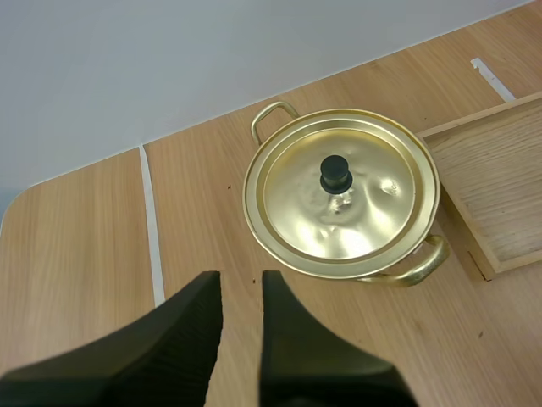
How far is the knob @ [336, 174] from the counter @ [85, 255]? (in inches) Digits only.
12.7
Which is further into the scene, the knob @ [336, 174] or the counter @ [85, 255]?
counter
From the camera's point of view, is the surface at [66, 49] or the surface at [135, 164] farther away?
surface at [135, 164]
how far is it the surface at [503, 75] to the surface at [66, 49]
(in inches) Digits only.
19.1
Would you say the surface at [89, 158] sits under 45 inches away from the camera?
Yes
